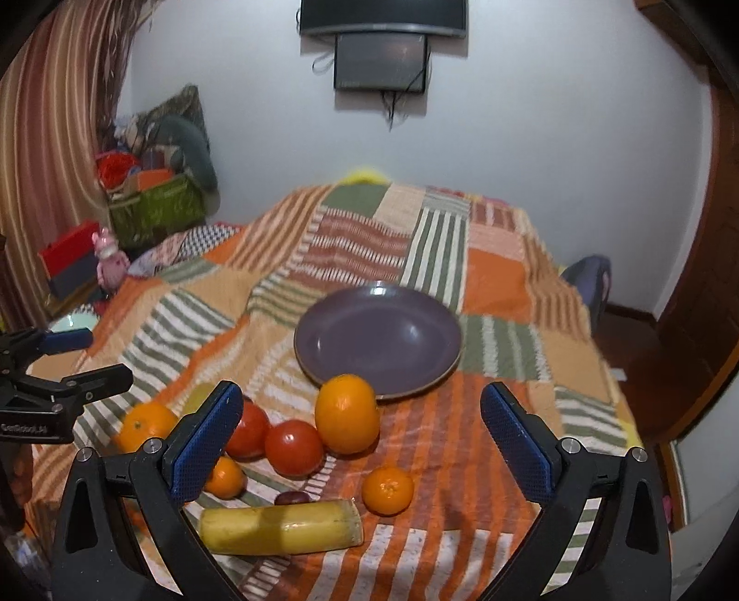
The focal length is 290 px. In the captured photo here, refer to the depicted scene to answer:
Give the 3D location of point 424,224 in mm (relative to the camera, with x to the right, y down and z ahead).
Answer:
(127, -164, 547)

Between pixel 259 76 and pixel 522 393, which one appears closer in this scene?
pixel 522 393

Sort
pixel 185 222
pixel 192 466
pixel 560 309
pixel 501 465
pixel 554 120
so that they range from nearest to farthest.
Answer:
pixel 192 466 < pixel 501 465 < pixel 560 309 < pixel 554 120 < pixel 185 222

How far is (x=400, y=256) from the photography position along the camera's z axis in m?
0.488

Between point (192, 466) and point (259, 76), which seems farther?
point (259, 76)

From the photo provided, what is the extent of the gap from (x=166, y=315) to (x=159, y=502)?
37.3 cm

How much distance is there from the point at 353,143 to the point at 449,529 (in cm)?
136.4

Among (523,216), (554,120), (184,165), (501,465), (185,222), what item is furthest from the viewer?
(185,222)

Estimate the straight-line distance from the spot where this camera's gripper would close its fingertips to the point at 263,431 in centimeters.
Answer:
12.3

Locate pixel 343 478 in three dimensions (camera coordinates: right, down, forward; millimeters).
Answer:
(-14, 132, 191)

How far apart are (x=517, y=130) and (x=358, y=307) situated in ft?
3.921

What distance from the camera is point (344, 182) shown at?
128.2 cm

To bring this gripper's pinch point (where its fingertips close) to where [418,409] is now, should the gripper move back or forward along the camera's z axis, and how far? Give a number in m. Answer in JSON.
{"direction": "forward", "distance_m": 0.113}

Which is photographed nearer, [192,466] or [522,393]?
[192,466]

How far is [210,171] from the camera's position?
1260 millimetres

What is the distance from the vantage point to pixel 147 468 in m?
0.051

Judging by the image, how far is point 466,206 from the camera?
59.4cm

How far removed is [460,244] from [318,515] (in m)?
0.482

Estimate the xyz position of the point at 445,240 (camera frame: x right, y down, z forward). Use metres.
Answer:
(0.158, -0.125, 0.513)

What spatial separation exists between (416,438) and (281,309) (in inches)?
9.72

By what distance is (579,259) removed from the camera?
1.207 meters

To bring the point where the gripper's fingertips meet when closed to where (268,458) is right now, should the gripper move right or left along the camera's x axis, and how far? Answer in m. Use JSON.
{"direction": "left", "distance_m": 0.073}

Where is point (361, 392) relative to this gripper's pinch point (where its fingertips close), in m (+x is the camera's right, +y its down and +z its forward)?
(-0.001, 0.028, 0.078)

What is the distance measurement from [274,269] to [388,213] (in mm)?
251

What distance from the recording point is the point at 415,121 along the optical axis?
1048 millimetres

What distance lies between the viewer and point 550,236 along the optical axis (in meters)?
1.191

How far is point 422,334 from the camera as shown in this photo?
0.334 m
